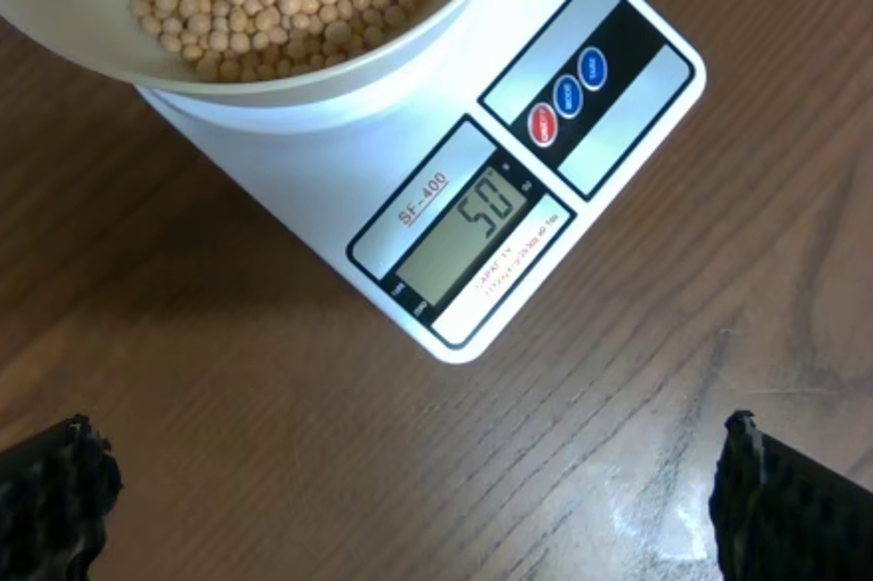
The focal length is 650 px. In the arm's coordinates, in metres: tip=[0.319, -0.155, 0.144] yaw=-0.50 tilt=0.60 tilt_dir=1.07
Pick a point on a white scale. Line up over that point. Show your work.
White scale: pixel (465, 167)
Going straight down, the gripper lands at: (417, 382)
Error right in the picture ≈ 0.017 m
Error up in the picture ≈ 0.080 m
Picture right, in the arm's axes = (cos(yaw), sin(yaw)) = (cos(-0.50), sin(-0.50)) = (0.878, -0.479)
Picture up, in the arm's axes = (-sin(yaw), cos(yaw)) = (0.479, 0.878)
Move = error right · picture right + error up · picture up = 0.017 · (0.878, -0.479) + 0.080 · (0.479, 0.878) = (0.053, 0.062) m
New position = tip + move = (0.319, -0.155) + (0.053, 0.062) = (0.372, -0.093) m
Distance to move = √(0.053² + 0.062²) = 0.082 m
Lined up already (within 0.02 m)? 0.082 ≥ 0.02, so no
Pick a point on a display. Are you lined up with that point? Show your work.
Display: pixel (487, 209)
Going straight down, the gripper lands at: (417, 382)
Error right in the picture ≈ 0.025 m
Error up in the picture ≈ 0.065 m
Picture right, in the arm's axes = (cos(yaw), sin(yaw)) = (cos(-0.50), sin(-0.50)) = (0.878, -0.479)
Picture up, in the arm's axes = (-sin(yaw), cos(yaw)) = (0.479, 0.878)
Move = error right · picture right + error up · picture up = 0.025 · (0.878, -0.479) + 0.065 · (0.479, 0.878) = (0.053, 0.045) m
New position = tip + move = (0.319, -0.155) + (0.053, 0.045) = (0.372, -0.110) m
Distance to move = √(0.053² + 0.045²) = 0.070 m
Lined up (within 0.02 m)? 0.070 ≥ 0.02, so no
